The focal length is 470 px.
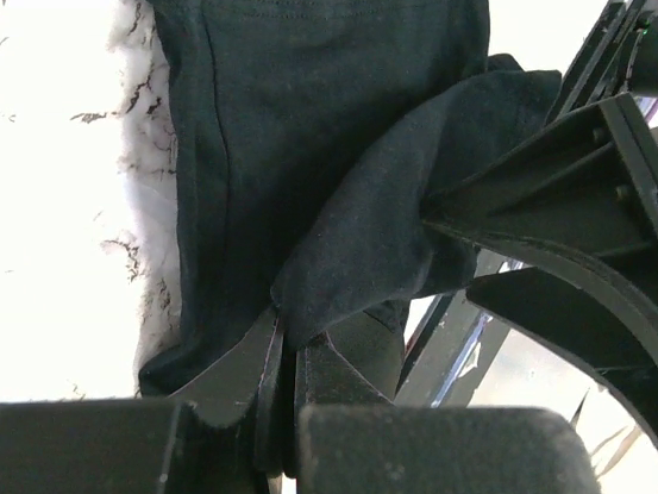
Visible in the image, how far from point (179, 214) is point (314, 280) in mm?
62

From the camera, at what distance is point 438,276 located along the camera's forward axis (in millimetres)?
215

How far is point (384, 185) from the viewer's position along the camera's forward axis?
18.0 cm

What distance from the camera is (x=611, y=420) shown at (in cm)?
101.2

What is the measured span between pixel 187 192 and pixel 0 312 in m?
0.069

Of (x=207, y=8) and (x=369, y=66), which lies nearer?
(x=207, y=8)

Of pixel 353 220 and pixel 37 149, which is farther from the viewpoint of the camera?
pixel 353 220

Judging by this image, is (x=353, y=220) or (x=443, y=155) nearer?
(x=353, y=220)

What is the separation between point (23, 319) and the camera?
0.144 metres

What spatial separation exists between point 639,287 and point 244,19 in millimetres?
152

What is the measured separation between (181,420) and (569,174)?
6.58 inches

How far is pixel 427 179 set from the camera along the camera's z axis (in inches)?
8.03

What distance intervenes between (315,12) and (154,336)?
13.9cm

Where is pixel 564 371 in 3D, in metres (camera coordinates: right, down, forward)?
(0.322, 0.171, 0.639)

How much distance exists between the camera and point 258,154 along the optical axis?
0.589 feet

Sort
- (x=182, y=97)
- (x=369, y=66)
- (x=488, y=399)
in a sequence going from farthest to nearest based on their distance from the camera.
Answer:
(x=488, y=399) > (x=369, y=66) > (x=182, y=97)

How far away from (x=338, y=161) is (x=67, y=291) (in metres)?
0.118

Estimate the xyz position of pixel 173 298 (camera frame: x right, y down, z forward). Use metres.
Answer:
(-0.061, 0.020, 0.180)

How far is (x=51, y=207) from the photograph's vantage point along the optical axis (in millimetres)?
140

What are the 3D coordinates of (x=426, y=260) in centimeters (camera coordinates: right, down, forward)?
(4.2, 0.6, 20.3)

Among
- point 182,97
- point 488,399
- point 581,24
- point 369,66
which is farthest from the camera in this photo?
point 488,399

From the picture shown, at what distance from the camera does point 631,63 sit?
38.4cm

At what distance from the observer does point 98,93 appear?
0.140m
